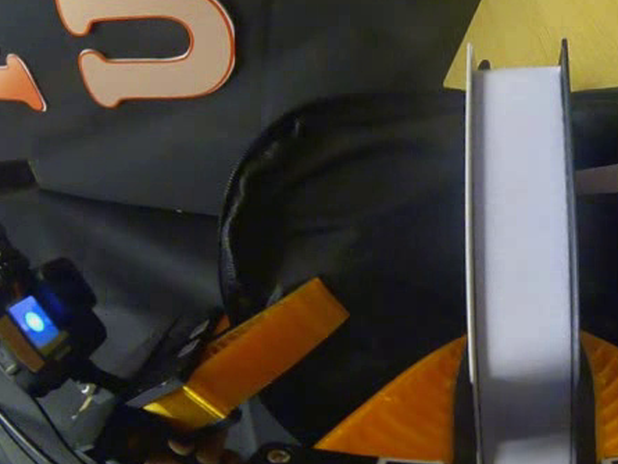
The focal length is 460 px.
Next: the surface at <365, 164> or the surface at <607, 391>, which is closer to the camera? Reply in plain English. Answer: The surface at <607, 391> is nearer the lens.
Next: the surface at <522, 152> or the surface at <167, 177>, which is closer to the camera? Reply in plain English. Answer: The surface at <522, 152> is nearer the lens.
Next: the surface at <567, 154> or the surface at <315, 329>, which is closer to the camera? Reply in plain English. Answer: The surface at <567, 154> is nearer the lens.
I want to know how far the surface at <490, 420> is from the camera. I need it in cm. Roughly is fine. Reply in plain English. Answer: Somewhere near 12 cm.
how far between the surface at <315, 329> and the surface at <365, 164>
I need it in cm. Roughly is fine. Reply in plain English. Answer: Straight line: 8 cm.
